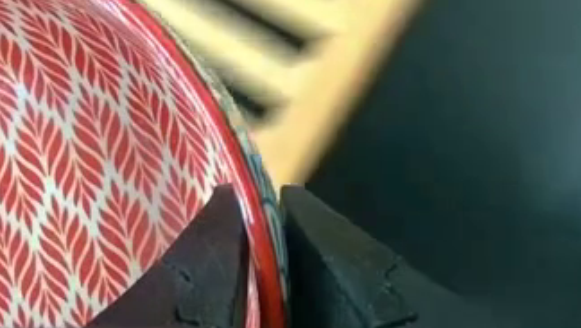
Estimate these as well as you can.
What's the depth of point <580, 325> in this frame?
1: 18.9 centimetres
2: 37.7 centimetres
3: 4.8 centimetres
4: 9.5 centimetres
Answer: 1: 18.9 centimetres
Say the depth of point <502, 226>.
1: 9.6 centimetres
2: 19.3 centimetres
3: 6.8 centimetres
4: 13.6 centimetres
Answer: 2: 19.3 centimetres
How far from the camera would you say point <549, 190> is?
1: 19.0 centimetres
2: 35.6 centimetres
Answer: 1: 19.0 centimetres
